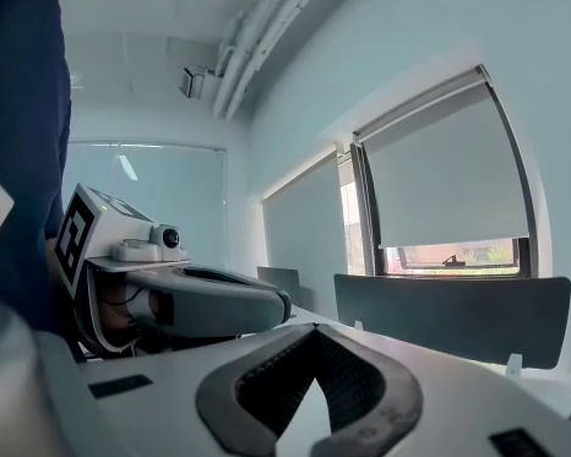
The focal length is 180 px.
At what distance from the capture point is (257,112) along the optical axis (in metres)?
1.976

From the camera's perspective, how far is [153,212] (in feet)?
5.718

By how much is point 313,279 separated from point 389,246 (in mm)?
619

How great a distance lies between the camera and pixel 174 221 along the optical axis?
181.3 centimetres

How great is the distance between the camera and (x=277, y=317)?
0.353ft

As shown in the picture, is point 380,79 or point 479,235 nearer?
point 479,235

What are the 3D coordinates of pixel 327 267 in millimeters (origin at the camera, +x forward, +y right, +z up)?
(1144, 267, -253)

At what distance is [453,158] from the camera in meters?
0.544

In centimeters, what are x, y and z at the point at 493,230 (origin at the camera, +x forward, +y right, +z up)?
(42.2, 75.3, 0.1)

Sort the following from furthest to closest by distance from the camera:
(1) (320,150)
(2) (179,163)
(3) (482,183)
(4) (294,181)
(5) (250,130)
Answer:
(5) (250,130) → (2) (179,163) → (4) (294,181) → (1) (320,150) → (3) (482,183)

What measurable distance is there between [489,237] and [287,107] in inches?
61.18

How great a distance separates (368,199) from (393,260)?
1.534 feet

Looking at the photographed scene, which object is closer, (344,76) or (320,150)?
(344,76)

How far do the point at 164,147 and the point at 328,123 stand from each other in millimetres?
1813

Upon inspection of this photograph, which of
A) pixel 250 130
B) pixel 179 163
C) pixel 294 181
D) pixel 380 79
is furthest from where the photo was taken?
pixel 250 130

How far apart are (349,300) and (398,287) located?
0.258m

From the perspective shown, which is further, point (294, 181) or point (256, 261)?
point (256, 261)

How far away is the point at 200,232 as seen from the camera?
1894mm

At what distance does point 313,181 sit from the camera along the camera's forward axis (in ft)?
4.203

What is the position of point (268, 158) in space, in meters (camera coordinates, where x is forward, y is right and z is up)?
(1.609, -0.156, 0.616)

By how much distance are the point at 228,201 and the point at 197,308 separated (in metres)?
2.046

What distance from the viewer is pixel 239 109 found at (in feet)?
7.034

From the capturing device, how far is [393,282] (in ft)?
1.743
